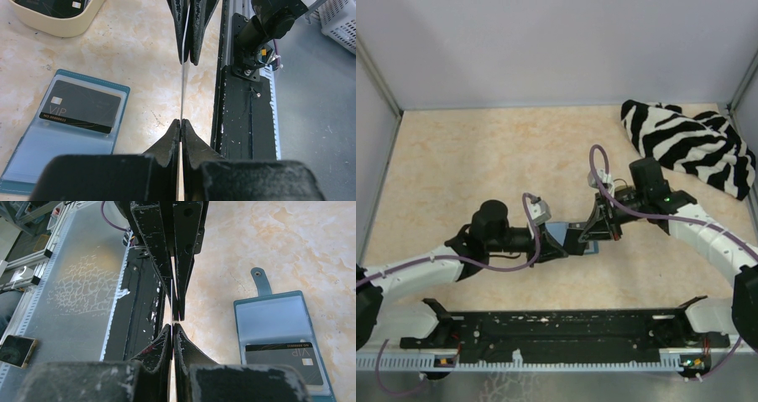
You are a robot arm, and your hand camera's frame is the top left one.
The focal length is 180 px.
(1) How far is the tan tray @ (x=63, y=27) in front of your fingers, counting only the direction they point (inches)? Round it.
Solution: 6 in more.
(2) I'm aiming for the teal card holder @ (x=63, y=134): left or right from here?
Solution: Left.
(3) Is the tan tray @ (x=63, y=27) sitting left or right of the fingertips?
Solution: Left, as far as I can tell.
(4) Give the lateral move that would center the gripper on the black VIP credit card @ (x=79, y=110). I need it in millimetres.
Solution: That's 132 mm to the left.
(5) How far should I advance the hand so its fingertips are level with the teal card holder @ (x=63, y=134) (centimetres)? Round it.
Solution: 3 cm or so.
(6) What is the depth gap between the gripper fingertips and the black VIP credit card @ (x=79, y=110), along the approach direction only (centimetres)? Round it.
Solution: Still 6 cm.
